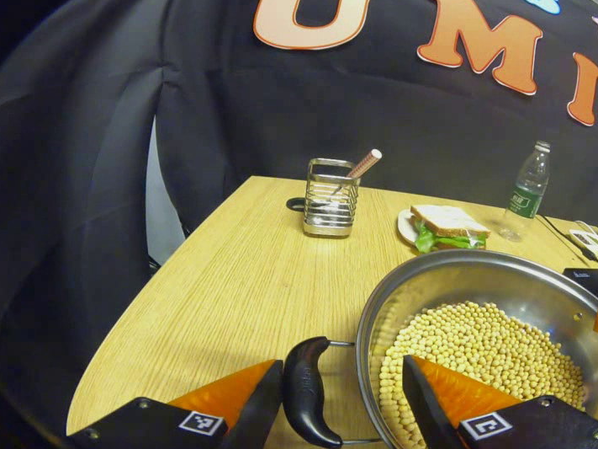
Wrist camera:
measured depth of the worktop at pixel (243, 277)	28.0 cm
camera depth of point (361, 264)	32.1 cm
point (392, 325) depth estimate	19.3 cm
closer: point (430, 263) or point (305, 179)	point (430, 263)
